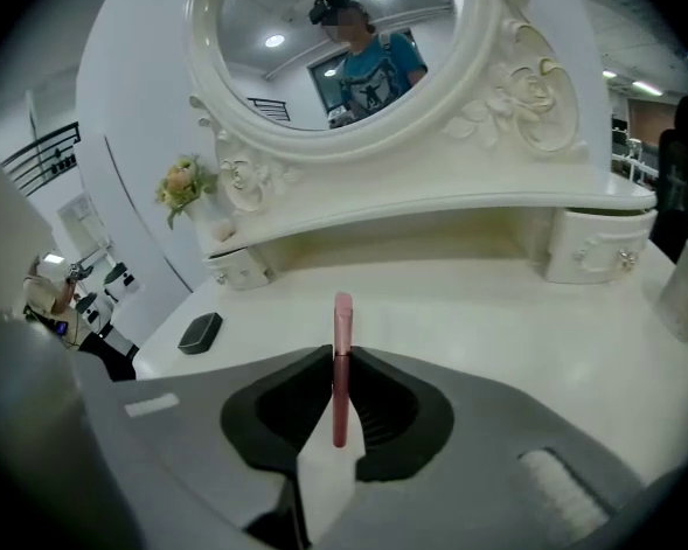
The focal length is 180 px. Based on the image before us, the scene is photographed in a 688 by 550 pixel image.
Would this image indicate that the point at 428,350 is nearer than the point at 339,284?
Yes

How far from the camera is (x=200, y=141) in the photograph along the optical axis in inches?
11.85

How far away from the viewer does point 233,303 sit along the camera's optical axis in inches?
11.45

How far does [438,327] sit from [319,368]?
0.11 meters

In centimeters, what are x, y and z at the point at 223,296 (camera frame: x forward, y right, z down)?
(32.3, -24.8, 4.7)

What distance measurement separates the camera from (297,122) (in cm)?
23.1

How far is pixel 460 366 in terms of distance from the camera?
0.11m

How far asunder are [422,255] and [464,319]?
0.370 feet

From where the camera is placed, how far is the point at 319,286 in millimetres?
251

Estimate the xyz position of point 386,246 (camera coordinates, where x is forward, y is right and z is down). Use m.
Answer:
(0.276, 0.068, -0.045)

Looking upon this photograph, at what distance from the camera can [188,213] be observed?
13.45 inches

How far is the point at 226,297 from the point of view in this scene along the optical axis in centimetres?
31.7

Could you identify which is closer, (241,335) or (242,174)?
(241,335)

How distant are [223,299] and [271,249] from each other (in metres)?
0.15

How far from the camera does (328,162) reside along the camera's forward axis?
0.25 meters

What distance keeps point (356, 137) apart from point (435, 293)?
0.23 m

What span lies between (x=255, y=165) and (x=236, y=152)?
0.05 metres

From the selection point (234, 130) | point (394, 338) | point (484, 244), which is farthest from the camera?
point (234, 130)

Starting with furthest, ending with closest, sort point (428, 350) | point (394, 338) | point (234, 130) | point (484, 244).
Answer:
point (234, 130) > point (484, 244) > point (394, 338) > point (428, 350)

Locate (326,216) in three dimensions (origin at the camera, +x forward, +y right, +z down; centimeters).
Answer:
(19.7, -2.0, -6.8)

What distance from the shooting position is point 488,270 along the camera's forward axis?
170 mm

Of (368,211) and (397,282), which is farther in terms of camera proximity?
(397,282)

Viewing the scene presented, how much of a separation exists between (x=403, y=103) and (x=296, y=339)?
32.1 centimetres
